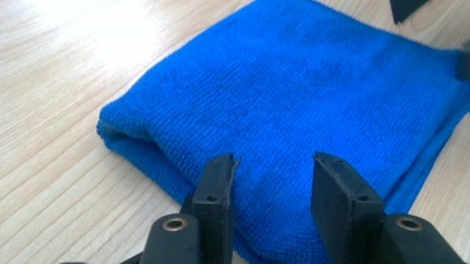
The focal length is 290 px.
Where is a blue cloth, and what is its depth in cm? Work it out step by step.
Pixel: (293, 83)
Edge pixels: (173, 54), (413, 198)
Size in pixels = √((413 - 173)² + (198 - 54)²) = 280 px
Actual size ≈ 12.9 cm
Distance = focal length × actual size / size in pixels = 290 × 12.9 / 280 = 13.4 cm
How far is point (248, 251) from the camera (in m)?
0.112
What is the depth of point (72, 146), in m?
0.153
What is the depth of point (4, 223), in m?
0.130
